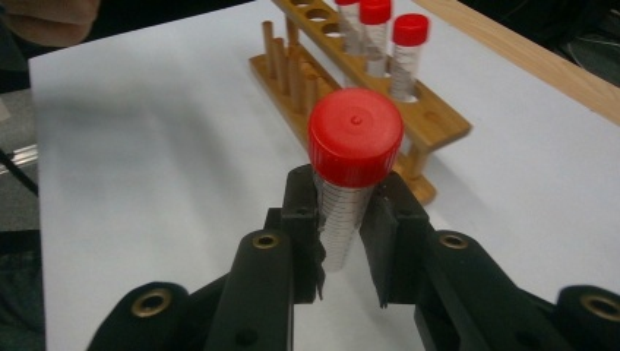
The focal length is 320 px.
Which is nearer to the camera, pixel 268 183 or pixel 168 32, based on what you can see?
pixel 268 183

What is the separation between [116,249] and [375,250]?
0.23 metres

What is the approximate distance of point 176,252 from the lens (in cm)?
23.6

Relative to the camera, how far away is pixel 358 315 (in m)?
0.21

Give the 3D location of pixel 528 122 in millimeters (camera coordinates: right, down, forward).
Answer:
(218, -53, 314)

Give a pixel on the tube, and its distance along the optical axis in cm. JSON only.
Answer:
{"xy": [344, 220], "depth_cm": 8.2}

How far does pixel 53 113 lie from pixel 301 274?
37.6 centimetres

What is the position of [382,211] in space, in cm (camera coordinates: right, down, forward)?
(1.8, 0.9, 7.8)

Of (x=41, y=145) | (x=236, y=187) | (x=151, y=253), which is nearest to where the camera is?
(x=151, y=253)

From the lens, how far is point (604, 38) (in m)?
1.50

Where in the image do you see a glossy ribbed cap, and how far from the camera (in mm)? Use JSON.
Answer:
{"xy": [356, 136], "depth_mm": 55}

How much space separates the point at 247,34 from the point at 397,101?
11.43 inches

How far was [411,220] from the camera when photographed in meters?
0.07

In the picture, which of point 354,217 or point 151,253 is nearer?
point 354,217

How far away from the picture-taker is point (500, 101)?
0.33 m

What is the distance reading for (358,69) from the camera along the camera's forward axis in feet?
0.75

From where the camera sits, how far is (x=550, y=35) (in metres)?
1.35

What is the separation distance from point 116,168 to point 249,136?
12.2 cm

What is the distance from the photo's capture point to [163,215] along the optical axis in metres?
0.26
